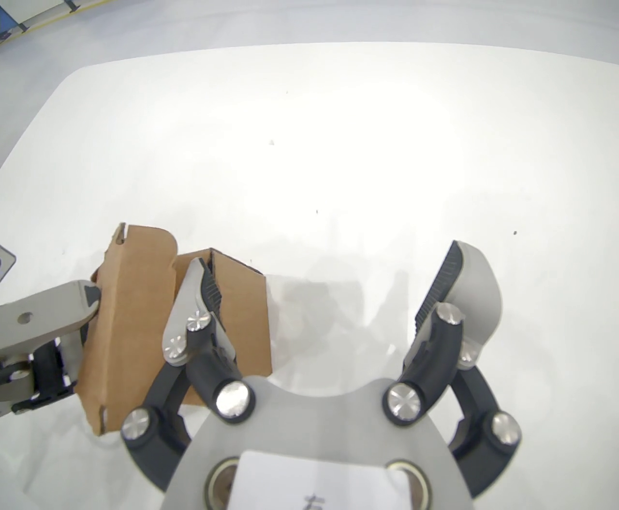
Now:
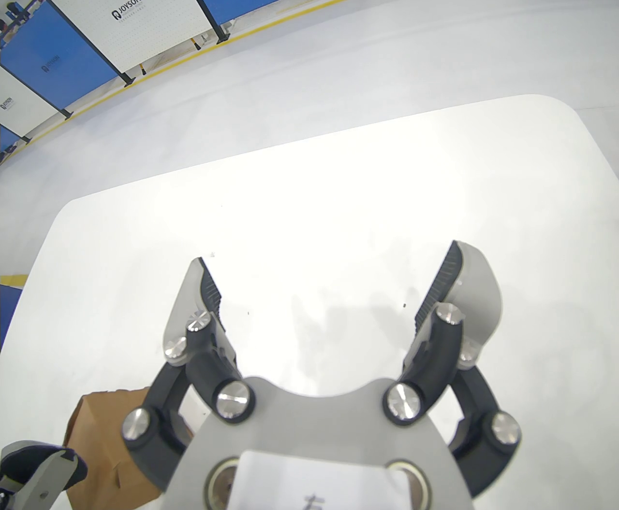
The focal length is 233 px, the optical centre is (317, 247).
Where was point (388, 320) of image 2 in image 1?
[496, 244]
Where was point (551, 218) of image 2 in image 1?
out of view
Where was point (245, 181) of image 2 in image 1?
[321, 72]
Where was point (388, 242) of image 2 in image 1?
[501, 165]
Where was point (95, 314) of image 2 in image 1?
[103, 188]
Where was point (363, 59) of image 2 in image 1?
[418, 18]
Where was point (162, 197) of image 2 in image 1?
[206, 73]
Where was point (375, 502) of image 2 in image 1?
on the gripper
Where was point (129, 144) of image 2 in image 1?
[137, 49]
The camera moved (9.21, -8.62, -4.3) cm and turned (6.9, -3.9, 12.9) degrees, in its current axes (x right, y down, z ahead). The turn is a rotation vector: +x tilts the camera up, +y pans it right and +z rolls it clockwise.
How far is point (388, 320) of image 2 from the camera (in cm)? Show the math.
In image 1: (496, 244)
Lens distortion: small
Corrected for the turn = (496, 244) rotated by (-6.9, 3.9, -12.9) degrees = (519, 229)
Parallax in x = 519 − 388 = 131 px
Pixels from centre = 519 − 317 = 202 px
Depth = (focal length × move right − pixels from centre × move ahead) ÷ parallax = (233 × 9.21 − 202 × (-4.3)) ÷ 131 = (2145.93 − (-868.6)) ÷ 131 = 3014.53 ÷ 131 = 23.0 cm
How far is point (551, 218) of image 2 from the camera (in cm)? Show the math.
In image 1: out of view, so can't triangulate
Depth by eye ≈ 22.3 cm
